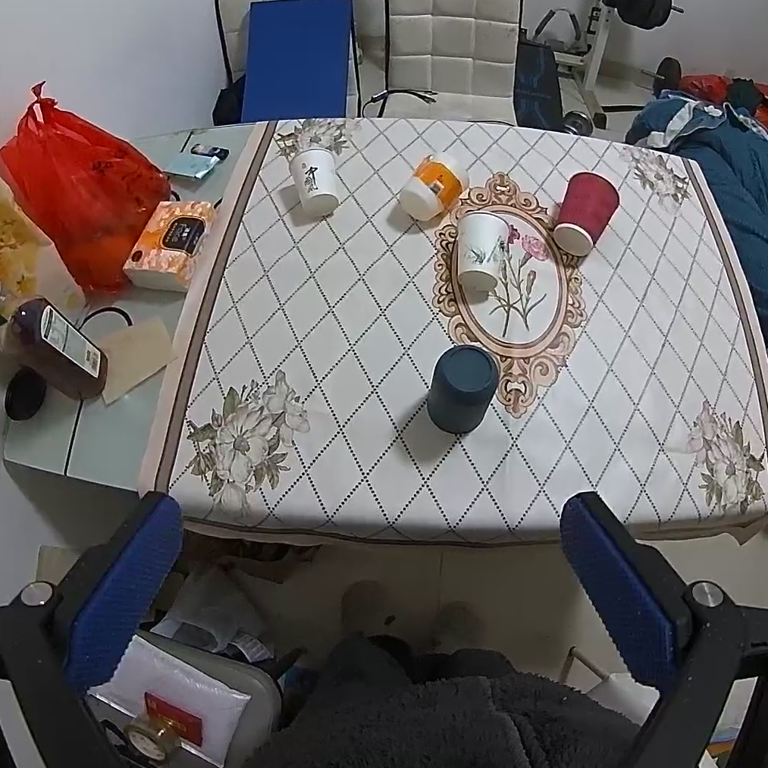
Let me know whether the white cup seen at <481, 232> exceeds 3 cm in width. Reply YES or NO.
YES
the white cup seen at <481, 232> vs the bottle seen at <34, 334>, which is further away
the white cup
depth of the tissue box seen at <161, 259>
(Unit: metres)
0.604 m
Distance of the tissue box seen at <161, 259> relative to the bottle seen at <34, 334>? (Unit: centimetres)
22.2 cm
